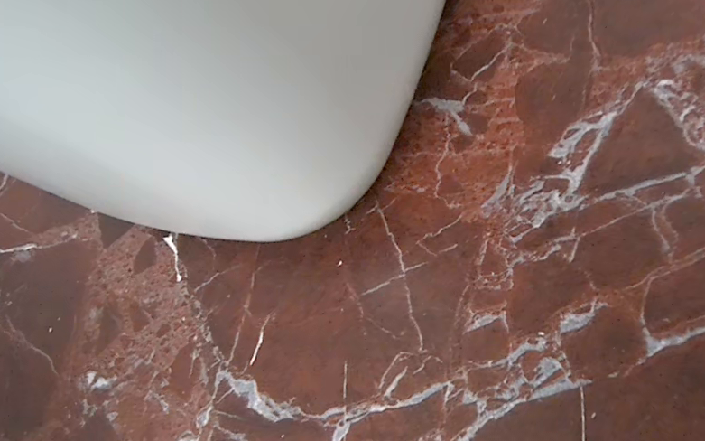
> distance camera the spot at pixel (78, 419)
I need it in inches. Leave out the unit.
12.5
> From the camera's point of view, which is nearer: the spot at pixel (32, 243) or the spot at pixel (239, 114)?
spot at pixel (239, 114)
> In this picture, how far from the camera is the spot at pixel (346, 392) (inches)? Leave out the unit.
9.6
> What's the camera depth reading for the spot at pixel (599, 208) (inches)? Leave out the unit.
8.4
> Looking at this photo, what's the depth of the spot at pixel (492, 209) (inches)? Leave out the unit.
9.4
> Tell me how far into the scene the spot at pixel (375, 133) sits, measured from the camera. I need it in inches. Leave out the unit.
9.5
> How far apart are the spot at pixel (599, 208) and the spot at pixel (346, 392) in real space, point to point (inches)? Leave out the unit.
4.7
